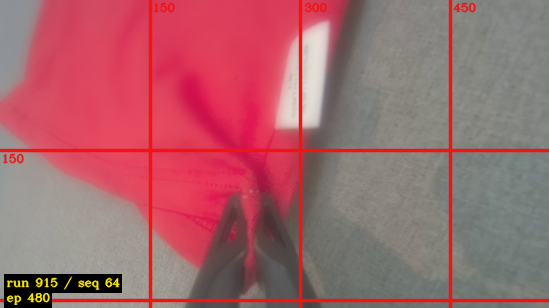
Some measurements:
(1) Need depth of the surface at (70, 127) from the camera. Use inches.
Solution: 8.0 inches
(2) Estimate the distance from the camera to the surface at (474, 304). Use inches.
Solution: 4.1 inches
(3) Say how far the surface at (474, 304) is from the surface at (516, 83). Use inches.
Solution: 3.1 inches
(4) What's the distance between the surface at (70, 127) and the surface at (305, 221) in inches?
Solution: 6.9 inches
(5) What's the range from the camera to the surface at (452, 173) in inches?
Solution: 4.4 inches
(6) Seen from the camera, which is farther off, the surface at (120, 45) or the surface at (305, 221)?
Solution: the surface at (120, 45)
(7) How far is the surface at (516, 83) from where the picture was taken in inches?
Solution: 4.3 inches
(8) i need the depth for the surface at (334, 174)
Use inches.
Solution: 5.0 inches
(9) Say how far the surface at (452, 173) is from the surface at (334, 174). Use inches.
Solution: 1.6 inches
